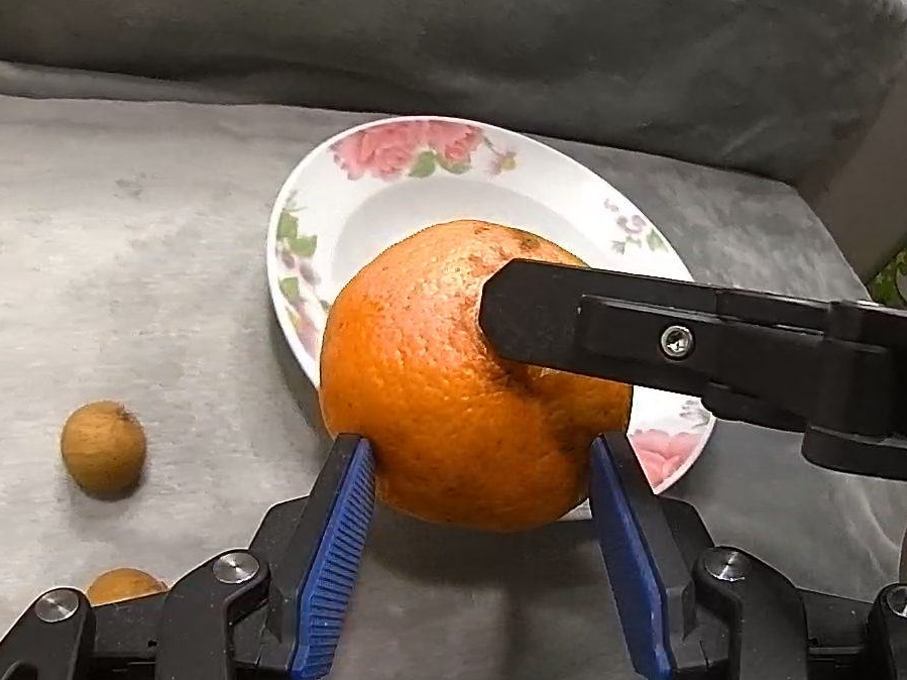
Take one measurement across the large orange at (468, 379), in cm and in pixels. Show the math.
Actual size ~ 6.8 cm
Opposite edges: (414, 233), (524, 530)
Apparent size = sqrt((524 - 414)**2 + (530 - 233)**2) = 317 px
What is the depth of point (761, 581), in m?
0.07
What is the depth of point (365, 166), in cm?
24.0
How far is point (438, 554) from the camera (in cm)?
17.5
